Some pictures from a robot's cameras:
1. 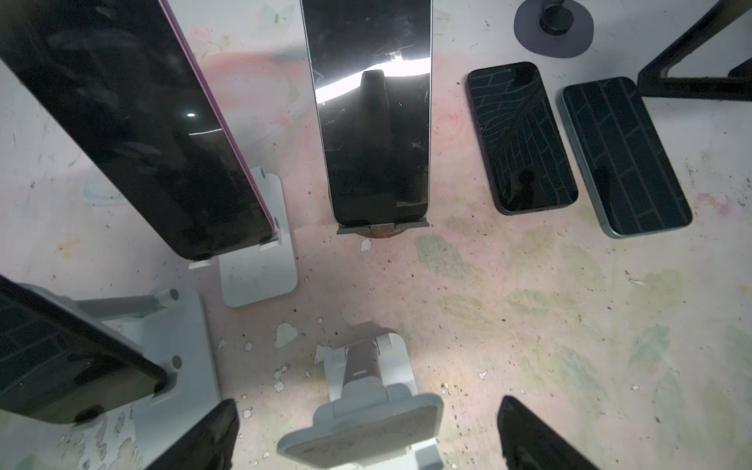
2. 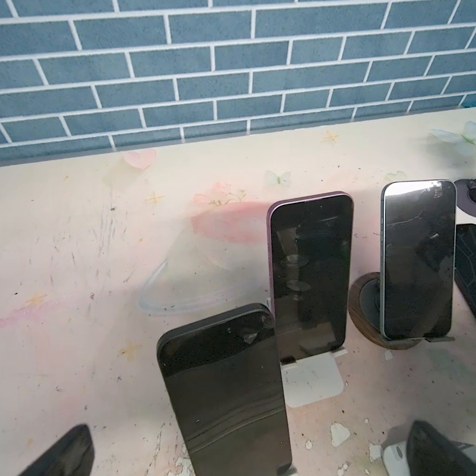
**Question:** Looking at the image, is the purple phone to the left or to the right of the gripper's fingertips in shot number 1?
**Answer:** Left

